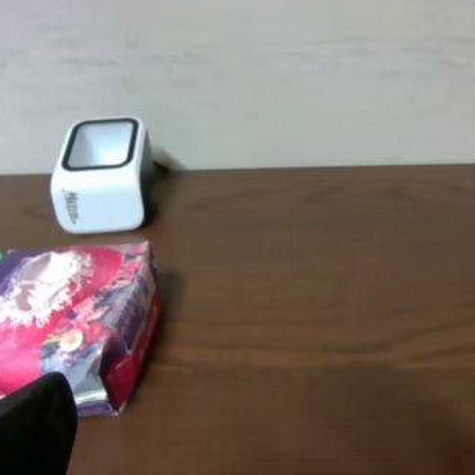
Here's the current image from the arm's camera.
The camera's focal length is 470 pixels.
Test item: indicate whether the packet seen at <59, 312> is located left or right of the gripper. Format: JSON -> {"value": "left"}
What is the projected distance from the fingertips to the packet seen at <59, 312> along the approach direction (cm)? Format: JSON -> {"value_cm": 17.1}
